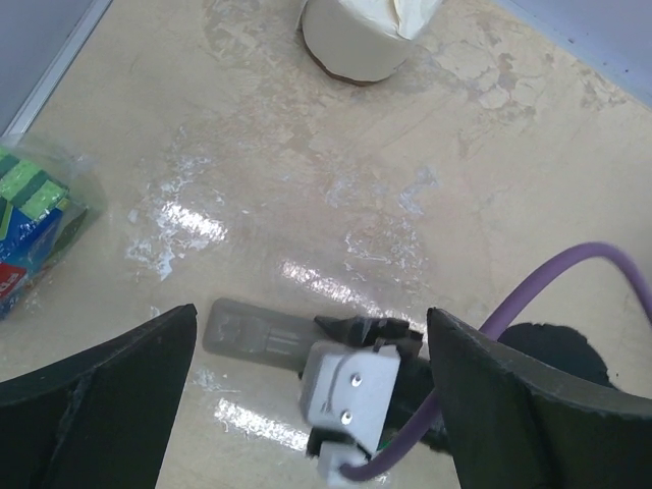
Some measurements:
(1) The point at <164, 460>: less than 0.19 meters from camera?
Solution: no
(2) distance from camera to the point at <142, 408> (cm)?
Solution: 10.3 centimeters
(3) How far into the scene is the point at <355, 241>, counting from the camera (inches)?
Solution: 16.0 inches
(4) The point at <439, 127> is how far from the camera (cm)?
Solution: 44.3 centimeters
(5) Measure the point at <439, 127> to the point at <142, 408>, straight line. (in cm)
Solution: 41.9 centimeters
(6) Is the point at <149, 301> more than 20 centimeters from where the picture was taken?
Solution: yes
